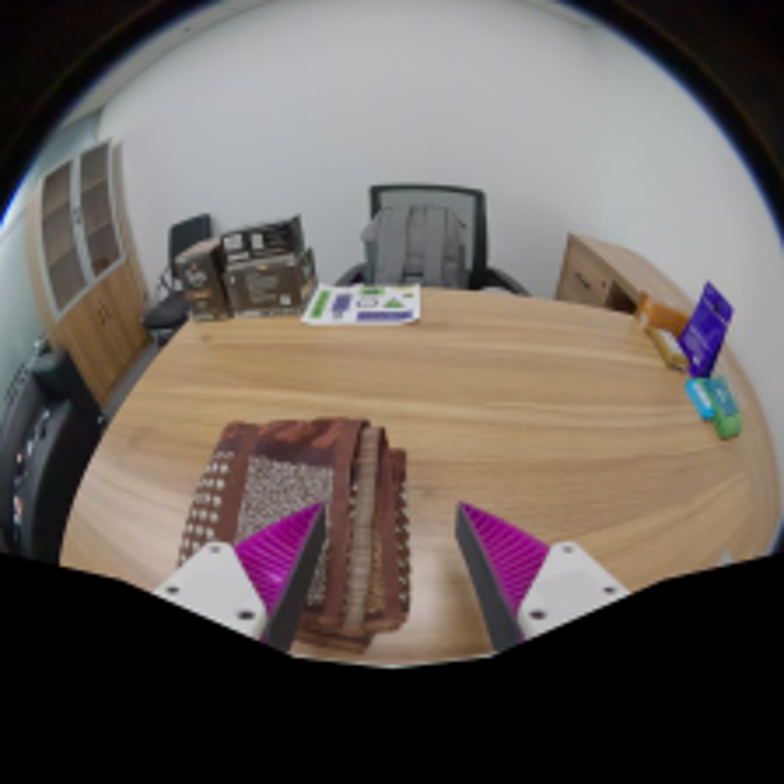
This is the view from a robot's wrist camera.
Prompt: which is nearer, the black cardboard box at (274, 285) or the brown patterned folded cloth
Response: brown patterned folded cloth

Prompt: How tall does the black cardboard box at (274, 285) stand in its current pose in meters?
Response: 0.099

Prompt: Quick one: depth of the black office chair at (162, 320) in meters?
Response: 1.284

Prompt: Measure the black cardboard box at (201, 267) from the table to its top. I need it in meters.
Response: 0.143

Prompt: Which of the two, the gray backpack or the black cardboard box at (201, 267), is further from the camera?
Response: gray backpack

